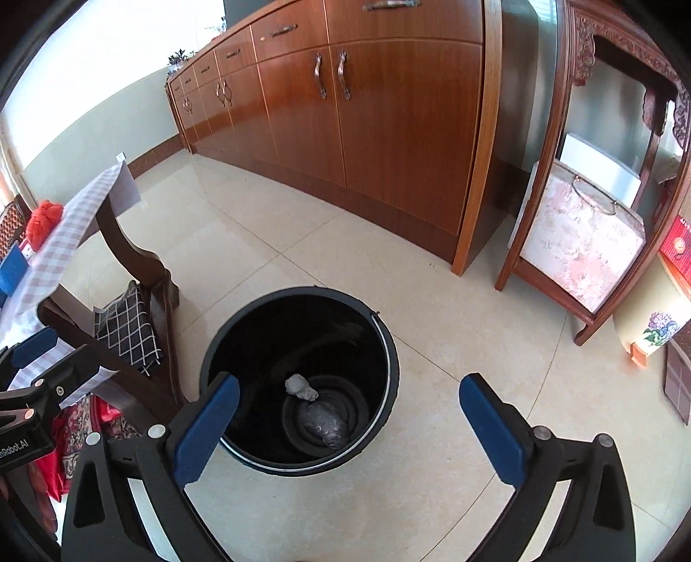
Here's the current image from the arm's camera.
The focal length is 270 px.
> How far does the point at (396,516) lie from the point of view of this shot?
around 13.7 in
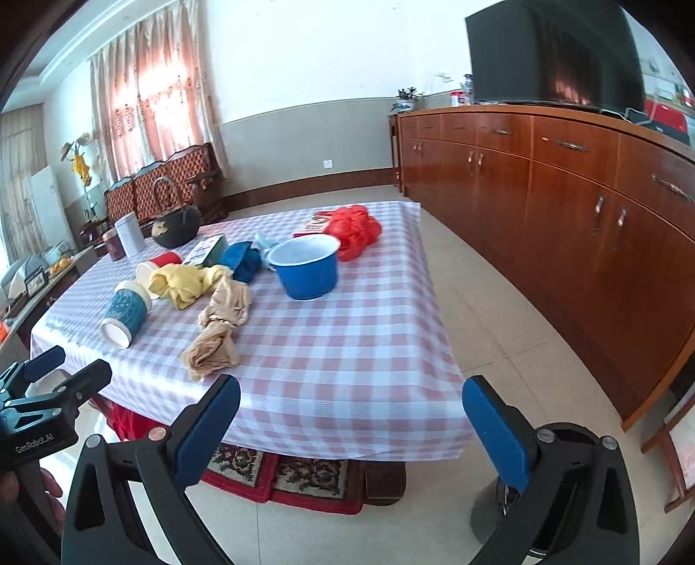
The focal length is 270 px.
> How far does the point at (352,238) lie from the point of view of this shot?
around 14.3 in
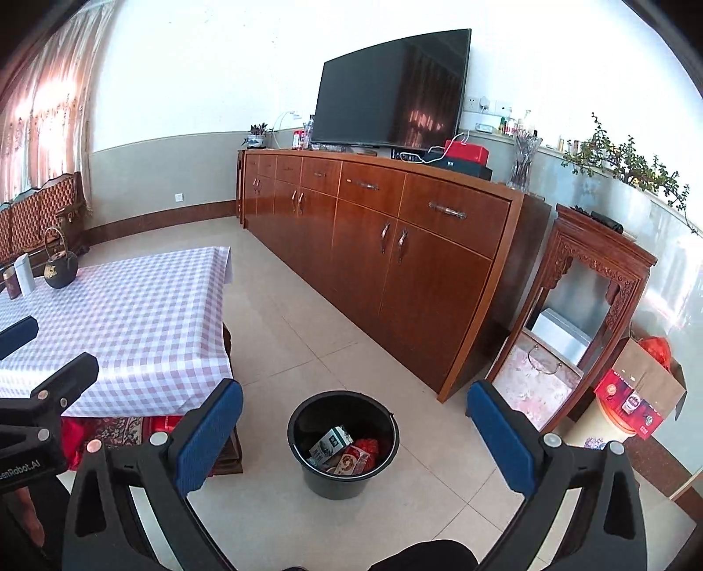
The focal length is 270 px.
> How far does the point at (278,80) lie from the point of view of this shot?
around 84.2 in
